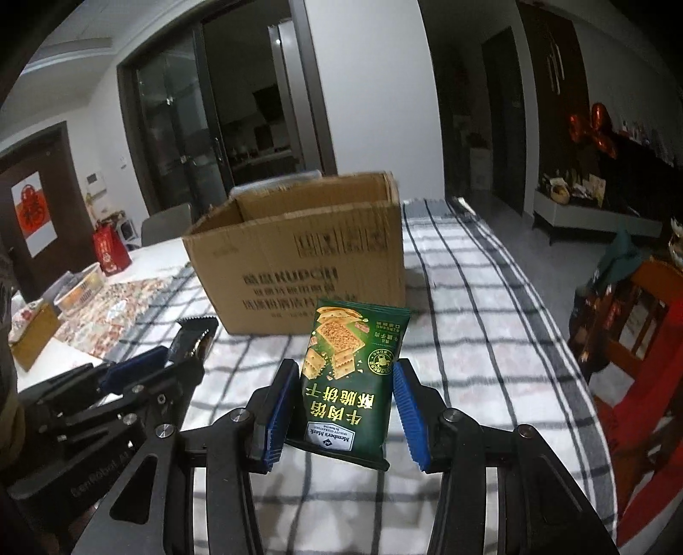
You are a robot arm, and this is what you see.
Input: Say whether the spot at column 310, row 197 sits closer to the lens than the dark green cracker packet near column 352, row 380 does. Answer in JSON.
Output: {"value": false}
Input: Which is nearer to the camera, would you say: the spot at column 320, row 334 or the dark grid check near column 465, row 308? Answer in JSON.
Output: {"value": "spot at column 320, row 334"}
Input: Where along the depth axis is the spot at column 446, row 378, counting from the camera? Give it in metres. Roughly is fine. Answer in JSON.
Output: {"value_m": 0.23}
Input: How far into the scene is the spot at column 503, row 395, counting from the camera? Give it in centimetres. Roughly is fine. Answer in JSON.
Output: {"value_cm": 20}
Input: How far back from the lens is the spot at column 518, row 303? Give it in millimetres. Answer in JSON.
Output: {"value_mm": 291}
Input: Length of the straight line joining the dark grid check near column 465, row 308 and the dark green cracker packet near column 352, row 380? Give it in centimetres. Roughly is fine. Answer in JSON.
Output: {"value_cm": 24}
